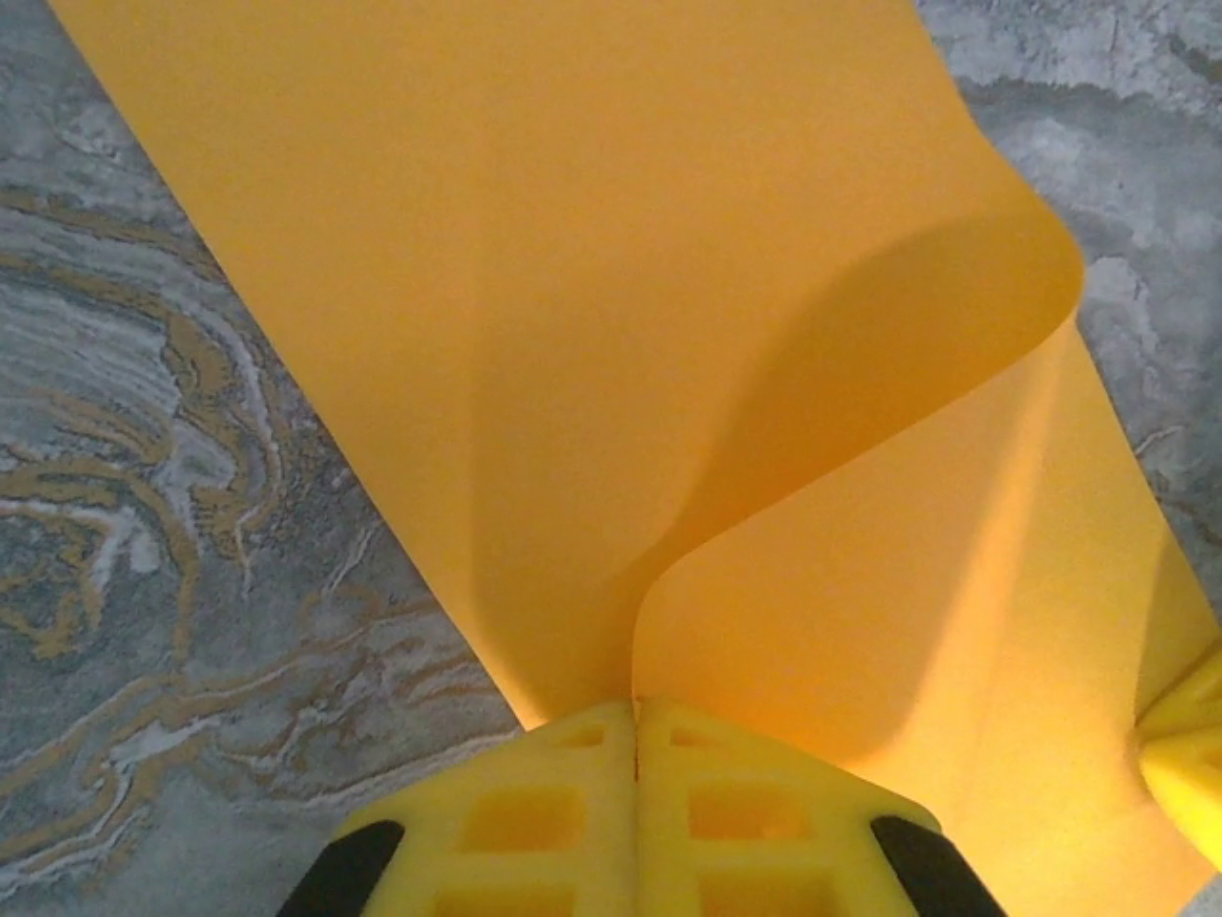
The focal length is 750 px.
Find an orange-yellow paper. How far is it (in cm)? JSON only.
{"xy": [669, 304], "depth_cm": 9.6}
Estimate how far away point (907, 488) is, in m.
0.103
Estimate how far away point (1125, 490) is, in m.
0.113
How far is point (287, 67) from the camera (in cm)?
8.4
